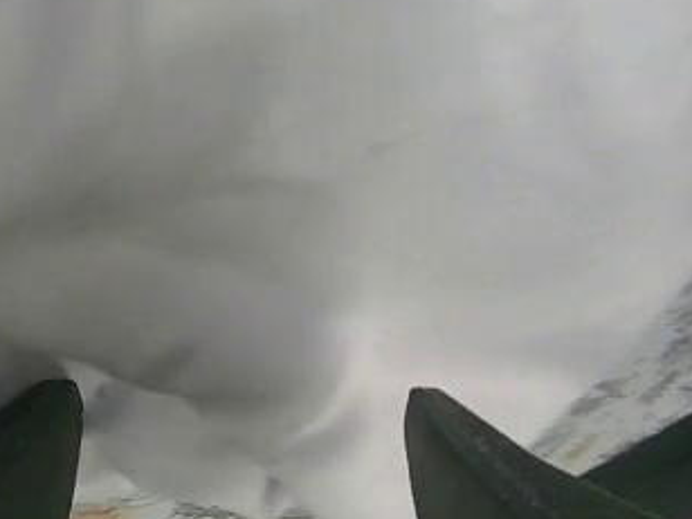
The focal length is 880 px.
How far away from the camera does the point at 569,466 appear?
0.337m

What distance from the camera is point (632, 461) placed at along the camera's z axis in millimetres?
367

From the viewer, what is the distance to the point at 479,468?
0.345 ft

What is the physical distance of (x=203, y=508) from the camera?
0.733 ft

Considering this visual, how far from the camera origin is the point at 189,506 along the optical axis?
8.64 inches

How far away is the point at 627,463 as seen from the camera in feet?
1.200

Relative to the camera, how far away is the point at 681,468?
0.405 m
